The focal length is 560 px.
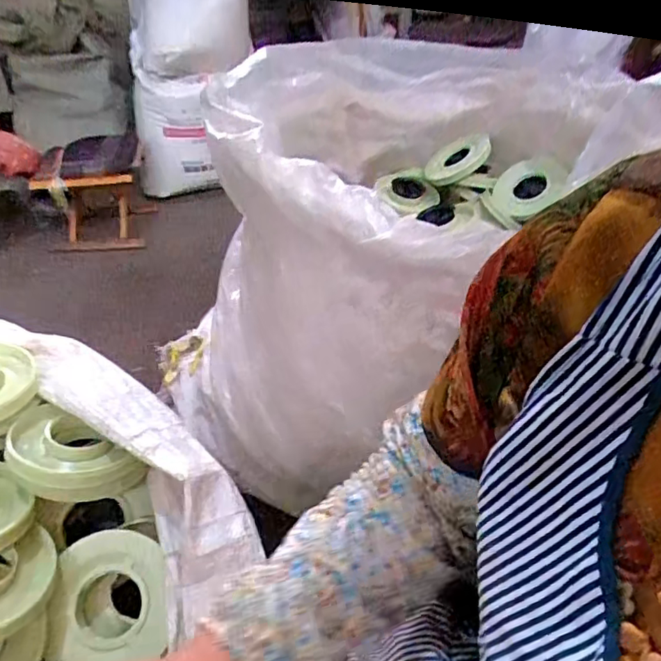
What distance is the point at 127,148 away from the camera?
217.9 cm

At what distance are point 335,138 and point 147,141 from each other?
5.545ft

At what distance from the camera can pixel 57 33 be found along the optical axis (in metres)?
2.27

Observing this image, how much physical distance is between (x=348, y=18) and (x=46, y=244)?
4.719ft

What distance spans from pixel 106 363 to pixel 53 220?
5.368 feet

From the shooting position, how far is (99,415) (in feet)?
1.85

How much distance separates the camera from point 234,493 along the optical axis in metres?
0.52

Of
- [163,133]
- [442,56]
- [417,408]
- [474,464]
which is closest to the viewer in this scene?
[474,464]

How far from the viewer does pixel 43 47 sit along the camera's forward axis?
7.974 feet

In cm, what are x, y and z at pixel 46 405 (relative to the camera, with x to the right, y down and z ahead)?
(-30.9, 8.1, 60.6)

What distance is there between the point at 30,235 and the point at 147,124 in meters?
0.80

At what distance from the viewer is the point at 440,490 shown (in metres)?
0.39

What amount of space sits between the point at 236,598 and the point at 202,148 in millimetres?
2336

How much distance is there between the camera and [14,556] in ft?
1.66

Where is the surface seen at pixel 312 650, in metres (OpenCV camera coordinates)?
(-0.010, 0.185, 0.322)

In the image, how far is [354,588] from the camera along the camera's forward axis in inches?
14.02

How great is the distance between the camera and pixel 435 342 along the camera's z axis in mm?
554

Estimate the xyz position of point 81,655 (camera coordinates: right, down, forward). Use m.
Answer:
(-0.225, 0.294, 0.503)

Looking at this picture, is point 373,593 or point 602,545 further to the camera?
point 373,593

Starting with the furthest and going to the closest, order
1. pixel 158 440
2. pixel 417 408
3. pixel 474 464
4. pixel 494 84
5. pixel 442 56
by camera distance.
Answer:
pixel 494 84, pixel 442 56, pixel 158 440, pixel 417 408, pixel 474 464

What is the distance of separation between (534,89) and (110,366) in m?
0.84

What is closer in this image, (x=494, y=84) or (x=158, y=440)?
(x=158, y=440)

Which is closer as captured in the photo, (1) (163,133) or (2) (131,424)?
(2) (131,424)
